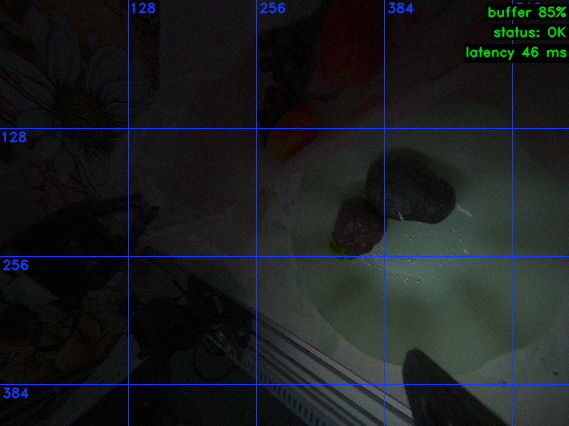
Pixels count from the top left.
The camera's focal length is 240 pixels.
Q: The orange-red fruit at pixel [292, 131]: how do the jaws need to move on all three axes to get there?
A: Right: 12 mm / up: 52 mm / forward: 255 mm
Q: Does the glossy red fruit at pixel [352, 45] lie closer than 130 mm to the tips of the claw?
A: Nope
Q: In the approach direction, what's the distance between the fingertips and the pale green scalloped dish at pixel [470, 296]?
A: ~106 mm
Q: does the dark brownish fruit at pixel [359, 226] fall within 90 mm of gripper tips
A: Nope
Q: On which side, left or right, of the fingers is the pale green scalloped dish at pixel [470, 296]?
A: Right
